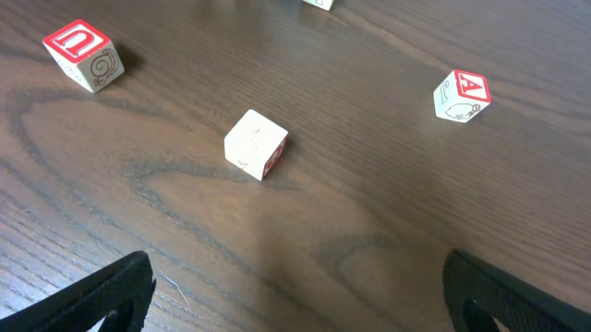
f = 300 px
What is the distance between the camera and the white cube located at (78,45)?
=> 7.7 inches
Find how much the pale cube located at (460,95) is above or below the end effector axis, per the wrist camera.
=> 0.9 inches up
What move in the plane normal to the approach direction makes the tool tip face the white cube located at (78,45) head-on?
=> 5.6 inches to the left; 2.4 inches up
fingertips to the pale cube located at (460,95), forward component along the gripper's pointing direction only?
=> 6.7 inches
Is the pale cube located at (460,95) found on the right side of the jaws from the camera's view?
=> yep
